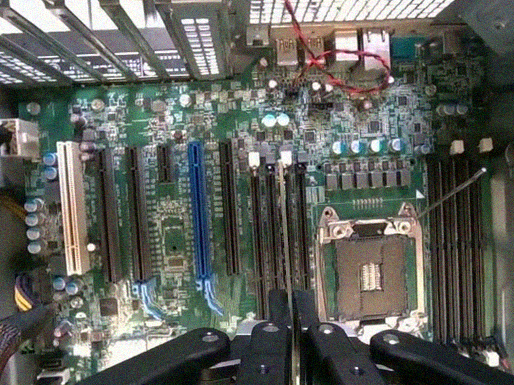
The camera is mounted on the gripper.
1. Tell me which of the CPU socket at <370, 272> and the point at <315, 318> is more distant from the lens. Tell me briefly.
That would be the CPU socket at <370, 272>.
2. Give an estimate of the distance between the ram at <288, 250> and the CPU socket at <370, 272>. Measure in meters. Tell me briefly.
Around 0.062 meters, point to point.
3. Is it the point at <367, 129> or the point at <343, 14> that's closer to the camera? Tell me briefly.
Pretty sure it's the point at <343, 14>.
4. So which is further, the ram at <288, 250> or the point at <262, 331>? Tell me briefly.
It would be the ram at <288, 250>.
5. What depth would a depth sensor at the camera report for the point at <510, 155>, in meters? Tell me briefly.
Looks like 0.248 meters.
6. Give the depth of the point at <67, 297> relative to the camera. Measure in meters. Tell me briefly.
It's about 0.255 meters away.
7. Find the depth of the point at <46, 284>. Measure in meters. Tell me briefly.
Roughly 0.246 meters from the viewpoint.
